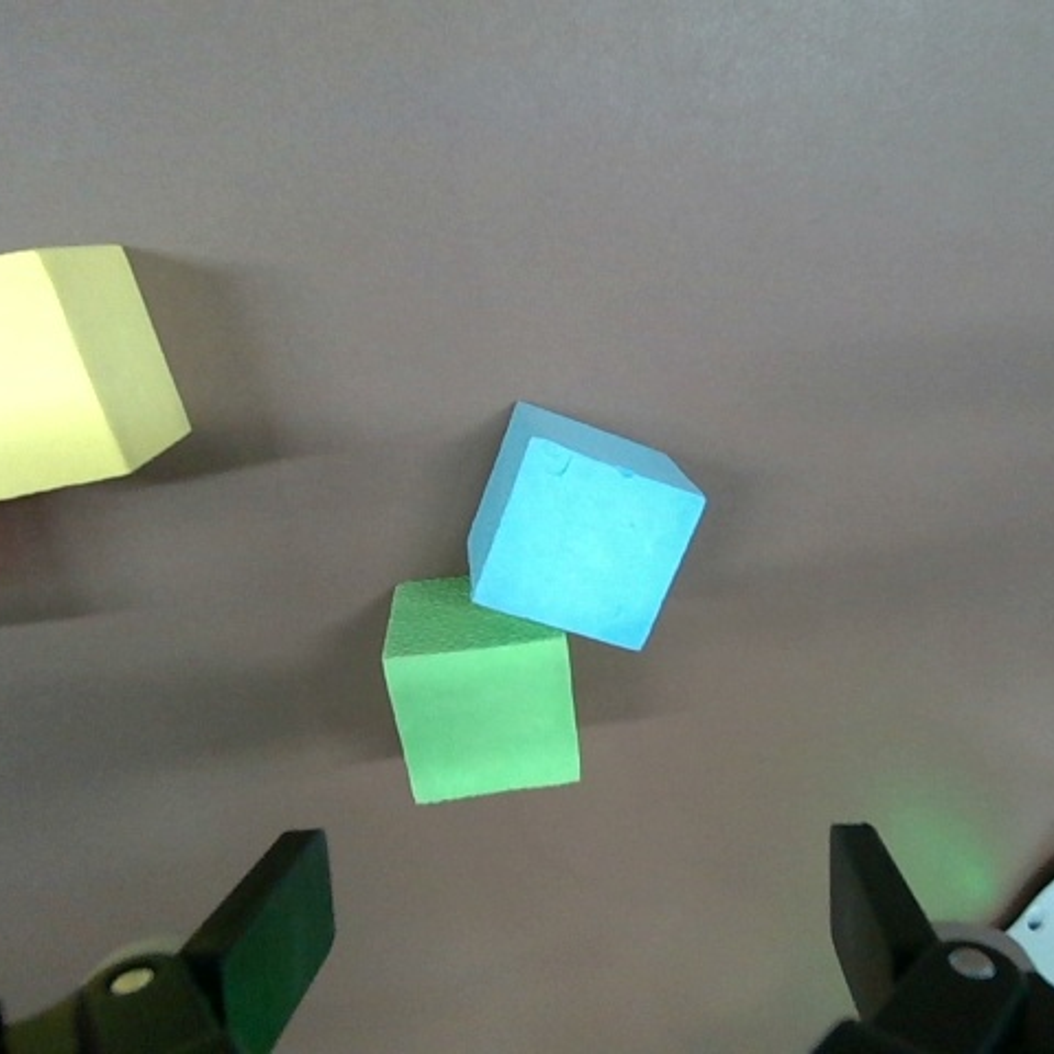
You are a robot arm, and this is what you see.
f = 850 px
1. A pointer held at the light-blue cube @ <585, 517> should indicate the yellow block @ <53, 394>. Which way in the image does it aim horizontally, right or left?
left
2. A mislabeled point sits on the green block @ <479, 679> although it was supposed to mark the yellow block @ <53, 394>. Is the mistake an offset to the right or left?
right
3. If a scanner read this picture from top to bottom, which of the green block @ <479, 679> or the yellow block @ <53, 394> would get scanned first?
the yellow block
